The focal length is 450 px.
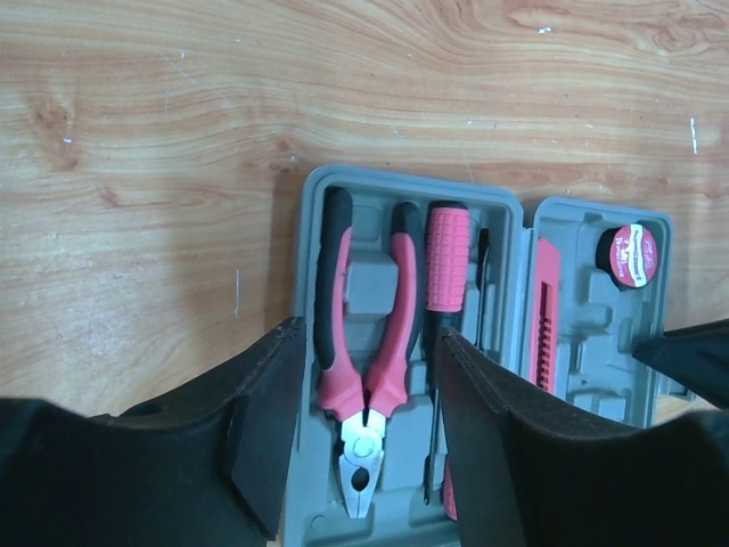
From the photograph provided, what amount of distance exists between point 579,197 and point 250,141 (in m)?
0.210

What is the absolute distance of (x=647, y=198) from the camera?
12.40 inches

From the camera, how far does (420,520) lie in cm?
24.6

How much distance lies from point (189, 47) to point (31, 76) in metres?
0.061

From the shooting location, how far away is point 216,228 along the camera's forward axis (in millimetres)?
203

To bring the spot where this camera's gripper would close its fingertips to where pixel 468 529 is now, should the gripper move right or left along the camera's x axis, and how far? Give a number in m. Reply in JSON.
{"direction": "right", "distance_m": 0.021}

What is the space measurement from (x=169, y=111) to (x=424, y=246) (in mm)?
133

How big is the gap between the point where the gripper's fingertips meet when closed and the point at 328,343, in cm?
6.2

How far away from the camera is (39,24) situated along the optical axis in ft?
0.561

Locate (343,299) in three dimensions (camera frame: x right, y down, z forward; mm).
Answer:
(-13, 10, 212)

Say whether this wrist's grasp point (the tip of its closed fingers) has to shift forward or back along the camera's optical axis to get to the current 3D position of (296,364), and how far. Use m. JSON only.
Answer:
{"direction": "back", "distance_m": 0.018}

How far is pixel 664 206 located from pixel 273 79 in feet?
0.945

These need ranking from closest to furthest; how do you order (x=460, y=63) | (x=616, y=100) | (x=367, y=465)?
1. (x=367, y=465)
2. (x=460, y=63)
3. (x=616, y=100)

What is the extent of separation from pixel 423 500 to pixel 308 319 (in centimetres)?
12.6

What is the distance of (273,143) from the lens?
210 millimetres

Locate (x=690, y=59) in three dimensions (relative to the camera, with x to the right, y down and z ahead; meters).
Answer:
(0.234, -0.159, 0.321)

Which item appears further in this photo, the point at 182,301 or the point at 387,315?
the point at 387,315

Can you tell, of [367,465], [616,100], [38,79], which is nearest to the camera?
[38,79]

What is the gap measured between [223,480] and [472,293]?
187 mm

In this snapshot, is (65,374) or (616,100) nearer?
(65,374)

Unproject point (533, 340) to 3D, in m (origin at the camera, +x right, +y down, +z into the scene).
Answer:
(0.094, 0.036, 0.257)

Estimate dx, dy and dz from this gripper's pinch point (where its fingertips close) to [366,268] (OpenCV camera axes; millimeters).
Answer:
(-2, -23, 65)

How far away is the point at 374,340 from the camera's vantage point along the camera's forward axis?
0.226 meters

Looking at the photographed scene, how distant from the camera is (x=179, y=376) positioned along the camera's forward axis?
0.662ft

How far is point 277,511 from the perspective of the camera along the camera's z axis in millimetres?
110

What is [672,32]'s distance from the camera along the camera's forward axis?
312 millimetres

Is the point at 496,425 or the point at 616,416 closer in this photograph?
the point at 496,425
